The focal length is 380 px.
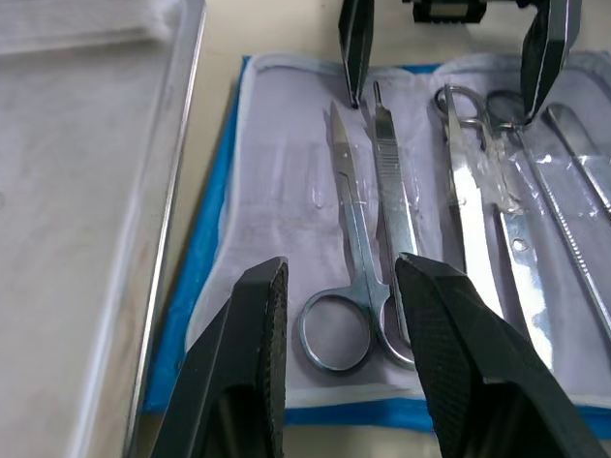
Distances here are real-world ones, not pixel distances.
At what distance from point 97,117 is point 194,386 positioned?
0.187 m

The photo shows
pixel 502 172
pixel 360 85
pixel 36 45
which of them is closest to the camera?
pixel 502 172

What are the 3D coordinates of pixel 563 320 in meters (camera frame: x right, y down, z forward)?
(0.077, 0.027, 0.112)

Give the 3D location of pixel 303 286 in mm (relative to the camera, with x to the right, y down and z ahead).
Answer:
(-1, 19, 127)

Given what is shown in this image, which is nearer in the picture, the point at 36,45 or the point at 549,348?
the point at 549,348

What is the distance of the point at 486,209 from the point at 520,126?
0.050 m

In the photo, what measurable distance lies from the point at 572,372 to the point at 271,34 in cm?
21.3

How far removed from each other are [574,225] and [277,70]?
151 millimetres

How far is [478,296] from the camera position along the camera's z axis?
0.073 m

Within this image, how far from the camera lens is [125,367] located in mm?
99

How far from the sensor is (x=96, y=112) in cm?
20.2

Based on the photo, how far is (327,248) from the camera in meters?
0.134

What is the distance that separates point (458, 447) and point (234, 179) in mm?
121

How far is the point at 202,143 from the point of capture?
176 mm

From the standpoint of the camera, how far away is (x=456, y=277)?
7.8 centimetres

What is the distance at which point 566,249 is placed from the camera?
0.125 m

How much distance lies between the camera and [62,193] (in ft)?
0.561

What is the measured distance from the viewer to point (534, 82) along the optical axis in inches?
6.34

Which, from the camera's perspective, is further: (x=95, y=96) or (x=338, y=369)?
(x=95, y=96)

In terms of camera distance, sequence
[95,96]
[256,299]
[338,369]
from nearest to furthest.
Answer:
1. [256,299]
2. [338,369]
3. [95,96]

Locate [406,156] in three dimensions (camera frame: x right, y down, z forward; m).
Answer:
(0.041, -0.030, 0.155)

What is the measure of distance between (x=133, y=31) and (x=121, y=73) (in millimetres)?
42

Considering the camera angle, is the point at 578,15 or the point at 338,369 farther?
the point at 578,15
